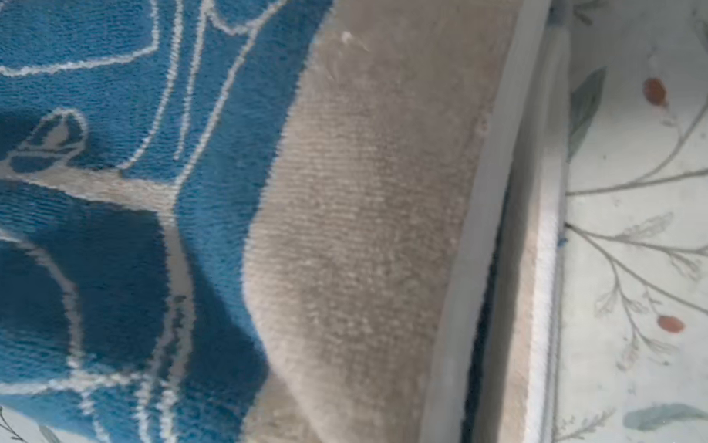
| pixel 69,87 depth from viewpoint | 198 millimetres |
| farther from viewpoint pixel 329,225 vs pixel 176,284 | pixel 176,284 |
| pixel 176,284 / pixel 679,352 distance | 159 millimetres |
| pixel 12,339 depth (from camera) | 149 millimetres |
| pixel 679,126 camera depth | 148 millimetres |
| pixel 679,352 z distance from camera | 164 millimetres |
